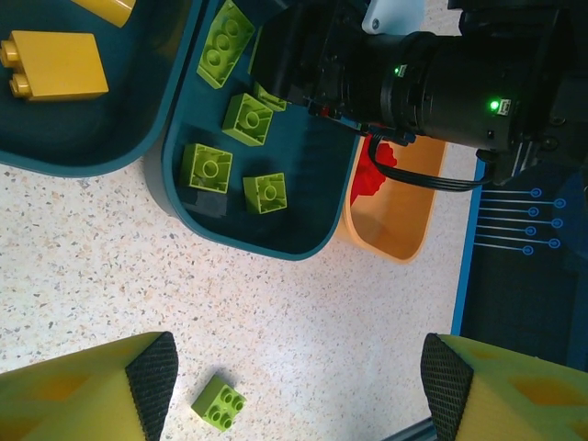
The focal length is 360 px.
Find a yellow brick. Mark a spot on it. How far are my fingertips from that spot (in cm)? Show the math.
Where the fingertips would meet: at (298, 351), depth ~ 9.3 cm
Yellow brick: at (57, 64), depth ~ 19.0 cm
Ahead = object depth - fingertip depth = 19.0 - 9.3 = 9.7 cm
Right of the fingertips ~ -12.9 cm
Down from the fingertips ~ -11.8 cm
Distance = sqrt(ahead**2 + right**2 + down**2) = sqrt(9.7**2 + (-12.9)**2 + (-11.8)**2) = 20.0 cm
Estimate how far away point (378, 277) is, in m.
0.485
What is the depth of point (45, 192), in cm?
22.0
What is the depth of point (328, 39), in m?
0.208
